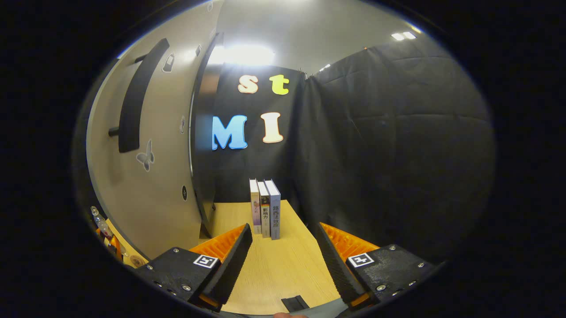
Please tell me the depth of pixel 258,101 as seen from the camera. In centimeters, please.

107.9 cm

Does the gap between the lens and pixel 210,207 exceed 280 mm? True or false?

True

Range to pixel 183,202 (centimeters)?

26.4 cm

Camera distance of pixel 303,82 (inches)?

51.4 in

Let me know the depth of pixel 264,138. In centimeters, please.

102.0 cm

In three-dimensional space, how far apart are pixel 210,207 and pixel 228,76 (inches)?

50.3 in

